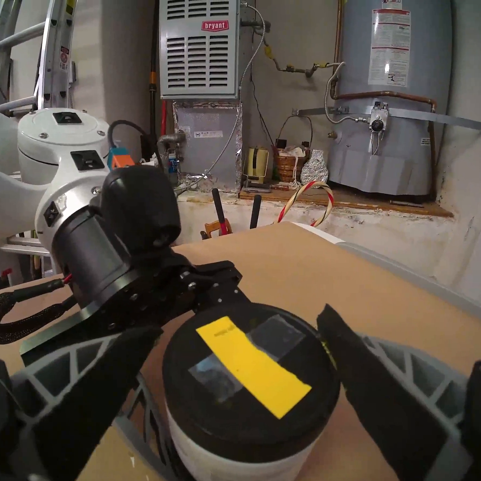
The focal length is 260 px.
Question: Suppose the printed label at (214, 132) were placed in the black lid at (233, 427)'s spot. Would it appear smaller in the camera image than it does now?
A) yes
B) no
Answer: B

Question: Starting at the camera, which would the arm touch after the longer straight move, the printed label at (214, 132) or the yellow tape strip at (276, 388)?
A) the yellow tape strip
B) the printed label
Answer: B

